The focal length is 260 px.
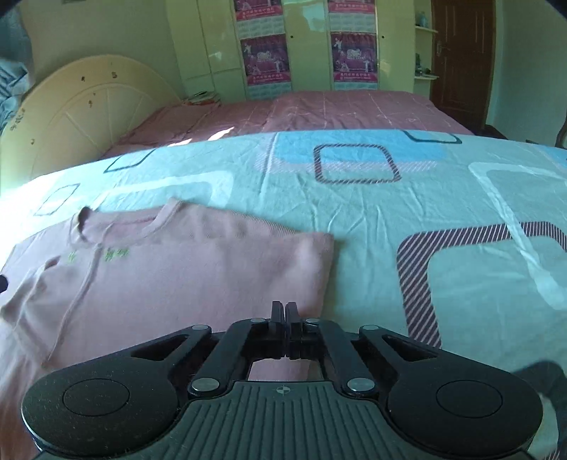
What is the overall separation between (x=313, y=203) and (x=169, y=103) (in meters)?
1.984

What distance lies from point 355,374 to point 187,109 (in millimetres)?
1877

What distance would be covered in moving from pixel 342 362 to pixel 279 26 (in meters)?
2.232

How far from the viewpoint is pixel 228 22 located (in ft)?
4.836

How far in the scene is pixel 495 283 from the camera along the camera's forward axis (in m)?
0.169

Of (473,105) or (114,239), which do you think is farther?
(473,105)

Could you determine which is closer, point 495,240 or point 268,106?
point 495,240

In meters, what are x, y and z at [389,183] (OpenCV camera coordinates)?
(0.116, -0.071, 0.275)

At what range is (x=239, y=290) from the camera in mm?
189

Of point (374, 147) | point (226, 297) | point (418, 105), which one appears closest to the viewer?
point (226, 297)

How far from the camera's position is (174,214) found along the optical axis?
0.263 m

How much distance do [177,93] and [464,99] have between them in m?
2.762

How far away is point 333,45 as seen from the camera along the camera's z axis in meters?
1.580

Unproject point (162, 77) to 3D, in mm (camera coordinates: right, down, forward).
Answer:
(-943, -1290, 1562)

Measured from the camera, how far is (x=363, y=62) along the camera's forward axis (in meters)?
1.654

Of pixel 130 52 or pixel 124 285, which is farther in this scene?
pixel 130 52

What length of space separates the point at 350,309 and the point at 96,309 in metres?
0.214

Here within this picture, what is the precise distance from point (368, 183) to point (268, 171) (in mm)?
120

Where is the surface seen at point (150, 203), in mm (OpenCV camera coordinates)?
(-169, -53, 297)

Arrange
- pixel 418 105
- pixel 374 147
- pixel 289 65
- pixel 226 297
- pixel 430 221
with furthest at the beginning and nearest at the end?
pixel 289 65, pixel 418 105, pixel 374 147, pixel 430 221, pixel 226 297

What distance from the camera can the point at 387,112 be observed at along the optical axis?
40.84 inches

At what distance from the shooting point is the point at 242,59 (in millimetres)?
1715

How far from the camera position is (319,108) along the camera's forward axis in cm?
115.0
